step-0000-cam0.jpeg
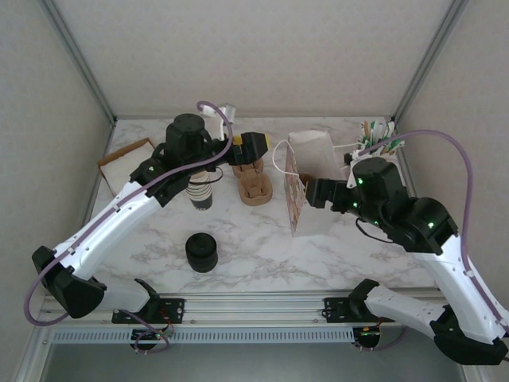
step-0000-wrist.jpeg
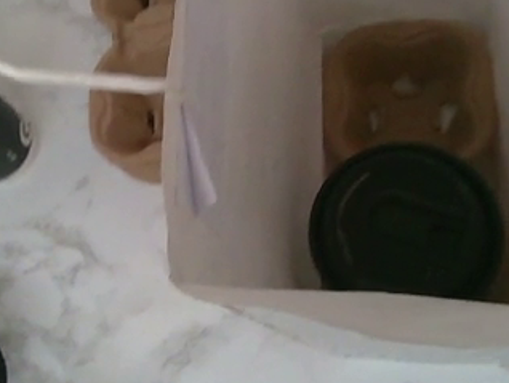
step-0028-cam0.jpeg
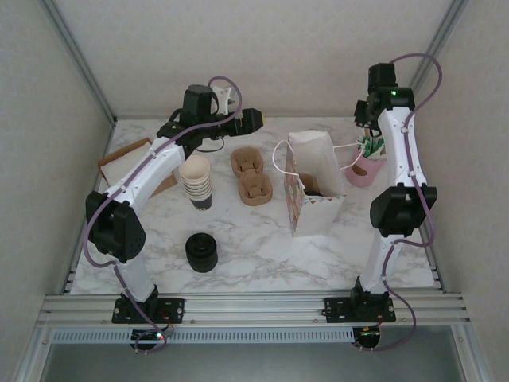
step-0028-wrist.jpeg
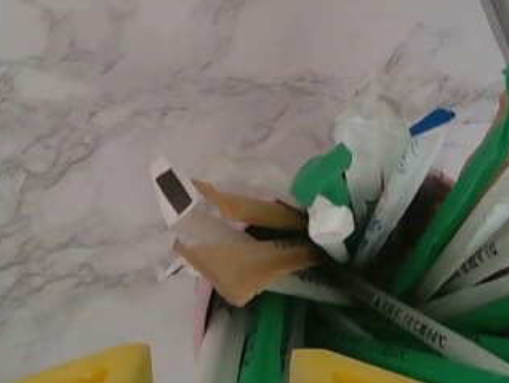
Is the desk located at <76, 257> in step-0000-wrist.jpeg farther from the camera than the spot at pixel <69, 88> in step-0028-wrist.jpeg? Yes
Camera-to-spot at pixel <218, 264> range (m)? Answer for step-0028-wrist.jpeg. 0.128m
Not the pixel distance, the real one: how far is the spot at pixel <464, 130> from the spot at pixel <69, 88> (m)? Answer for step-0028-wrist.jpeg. 0.224m
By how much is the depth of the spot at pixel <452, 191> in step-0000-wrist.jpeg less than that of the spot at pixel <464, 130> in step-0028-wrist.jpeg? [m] 0.065m
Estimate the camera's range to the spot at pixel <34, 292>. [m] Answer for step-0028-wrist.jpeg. 0.336m
